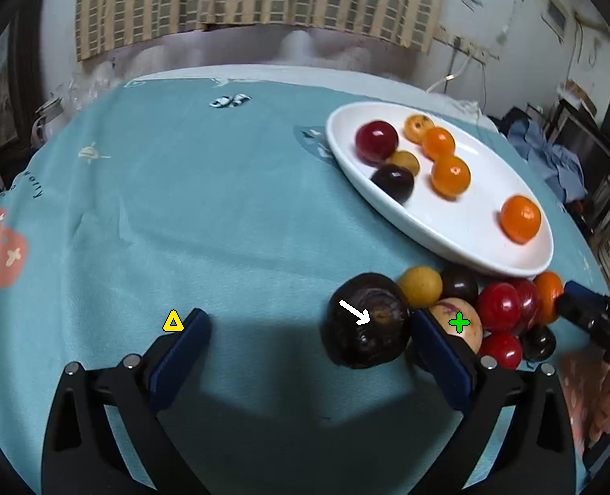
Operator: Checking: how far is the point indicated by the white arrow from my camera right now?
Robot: 101 millimeters.
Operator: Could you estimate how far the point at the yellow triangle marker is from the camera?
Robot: 109 millimeters or so.
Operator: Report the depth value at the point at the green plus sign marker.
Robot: I'd estimate 98 millimeters.
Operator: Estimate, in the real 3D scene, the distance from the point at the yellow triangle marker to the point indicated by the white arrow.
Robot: The distance is about 94 millimeters.
